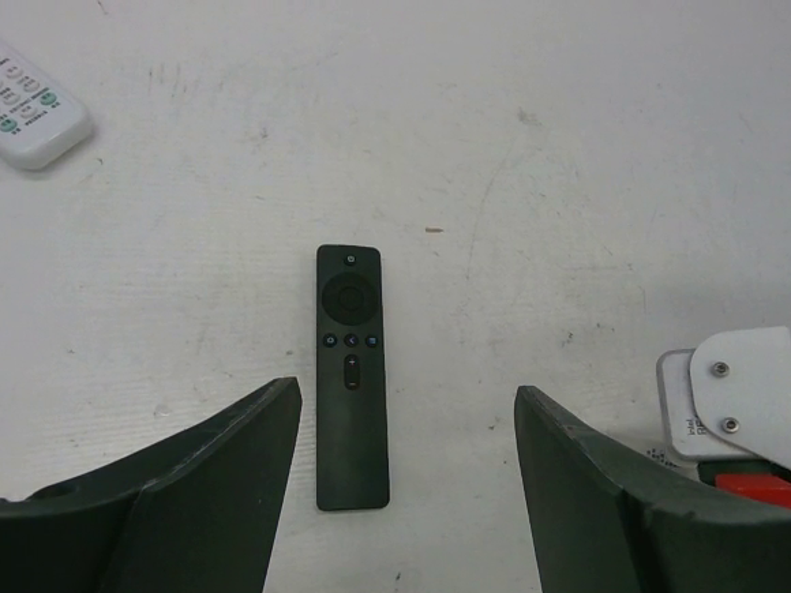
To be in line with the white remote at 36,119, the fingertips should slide 205 mm left.
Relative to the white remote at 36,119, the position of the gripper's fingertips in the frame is lower.
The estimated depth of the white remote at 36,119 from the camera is 284 mm.
